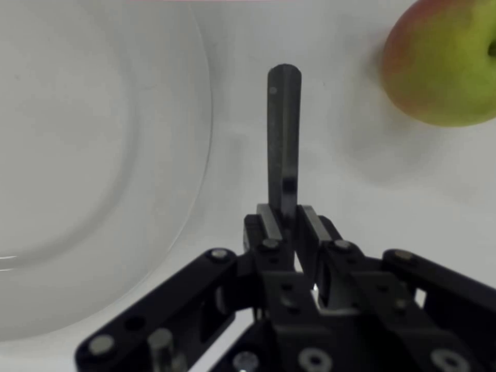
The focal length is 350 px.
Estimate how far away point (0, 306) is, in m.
0.210
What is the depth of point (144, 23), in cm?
18.7
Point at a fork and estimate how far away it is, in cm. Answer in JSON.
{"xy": [283, 134], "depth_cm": 16.1}
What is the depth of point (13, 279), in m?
0.211
